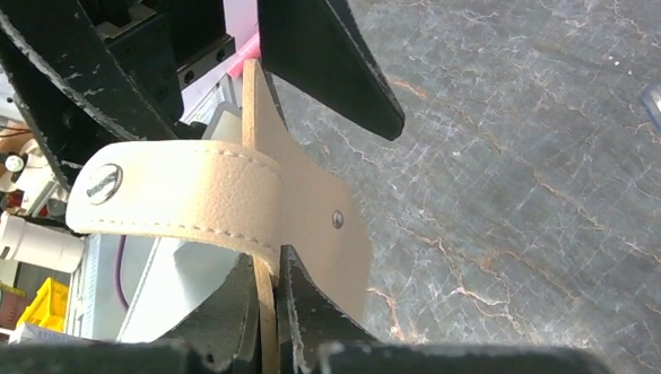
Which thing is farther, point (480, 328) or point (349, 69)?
point (480, 328)

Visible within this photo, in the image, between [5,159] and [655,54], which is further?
[5,159]

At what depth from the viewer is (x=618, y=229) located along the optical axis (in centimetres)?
33.4

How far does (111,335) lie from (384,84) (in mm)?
715

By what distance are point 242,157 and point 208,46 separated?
13.1cm

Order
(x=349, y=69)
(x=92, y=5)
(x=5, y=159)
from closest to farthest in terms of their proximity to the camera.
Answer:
1. (x=92, y=5)
2. (x=349, y=69)
3. (x=5, y=159)

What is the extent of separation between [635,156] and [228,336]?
1.144 ft

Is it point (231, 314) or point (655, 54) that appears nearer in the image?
point (231, 314)

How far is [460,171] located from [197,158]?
36.5 centimetres

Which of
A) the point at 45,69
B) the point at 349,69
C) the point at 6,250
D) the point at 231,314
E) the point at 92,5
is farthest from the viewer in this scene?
the point at 6,250

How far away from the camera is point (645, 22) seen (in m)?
0.38

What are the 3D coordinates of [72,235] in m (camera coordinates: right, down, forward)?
(-0.546, 0.103, 0.976)

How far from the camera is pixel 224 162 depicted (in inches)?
3.80

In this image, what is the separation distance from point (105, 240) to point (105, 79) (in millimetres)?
881

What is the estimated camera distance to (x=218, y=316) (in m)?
0.09

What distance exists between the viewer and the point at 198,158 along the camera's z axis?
96 mm

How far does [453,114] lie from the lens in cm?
46.5

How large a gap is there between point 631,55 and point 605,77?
2.1cm

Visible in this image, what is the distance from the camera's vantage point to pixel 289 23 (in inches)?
7.82

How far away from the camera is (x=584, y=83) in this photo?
1.287 feet

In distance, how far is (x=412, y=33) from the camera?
55.0 cm

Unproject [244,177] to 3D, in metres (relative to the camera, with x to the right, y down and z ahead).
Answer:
(-0.018, -0.002, 0.098)

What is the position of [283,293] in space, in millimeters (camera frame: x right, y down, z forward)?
(-10, 22, 102)
